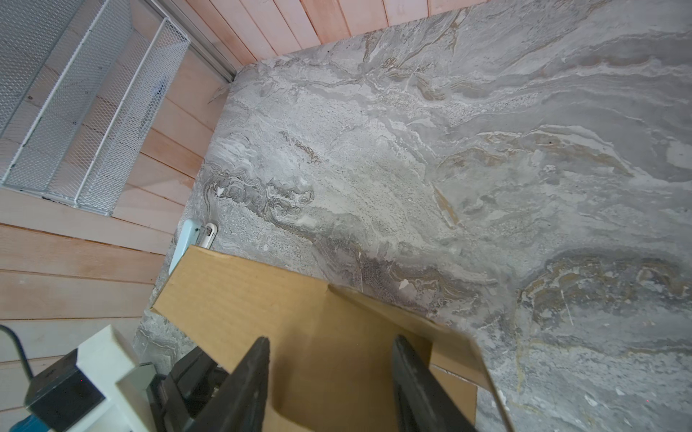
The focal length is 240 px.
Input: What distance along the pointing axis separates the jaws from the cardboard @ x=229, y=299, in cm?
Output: 4.0 centimeters.
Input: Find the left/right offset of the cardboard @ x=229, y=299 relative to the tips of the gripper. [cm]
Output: 5.9 centimeters left.
